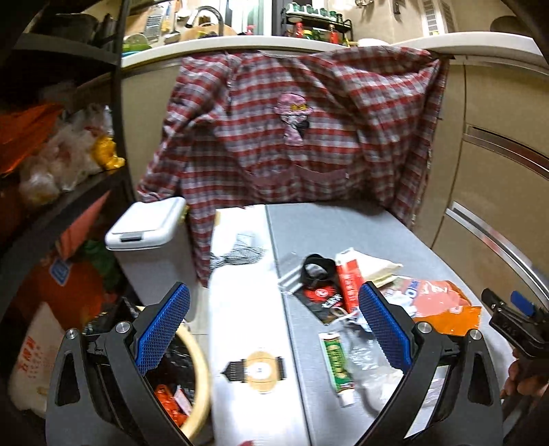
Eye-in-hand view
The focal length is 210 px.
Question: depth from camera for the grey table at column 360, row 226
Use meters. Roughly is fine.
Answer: 0.52 meters

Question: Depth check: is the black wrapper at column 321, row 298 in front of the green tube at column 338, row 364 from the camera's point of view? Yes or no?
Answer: no

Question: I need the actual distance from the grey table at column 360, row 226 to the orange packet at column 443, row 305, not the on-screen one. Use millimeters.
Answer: 309 millimeters

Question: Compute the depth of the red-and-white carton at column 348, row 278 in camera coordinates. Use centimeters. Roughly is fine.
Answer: 30 centimeters

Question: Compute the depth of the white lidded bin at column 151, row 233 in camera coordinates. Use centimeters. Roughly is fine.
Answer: 41 centimeters

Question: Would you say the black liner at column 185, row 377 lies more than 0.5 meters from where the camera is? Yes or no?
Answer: no

